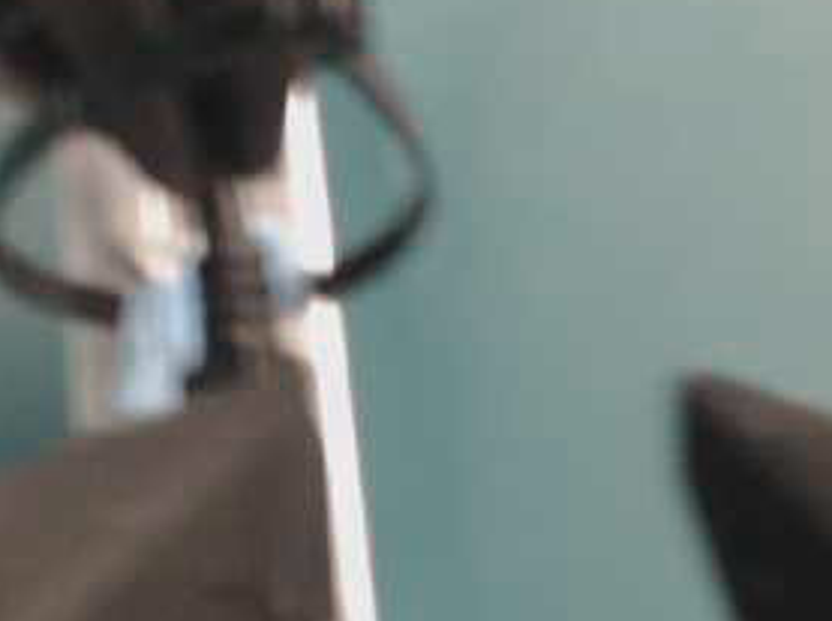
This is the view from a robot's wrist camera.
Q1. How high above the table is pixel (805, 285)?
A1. Roughly 0.000 meters

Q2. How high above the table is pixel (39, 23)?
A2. Roughly 0.080 meters

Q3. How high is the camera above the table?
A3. Roughly 0.231 meters

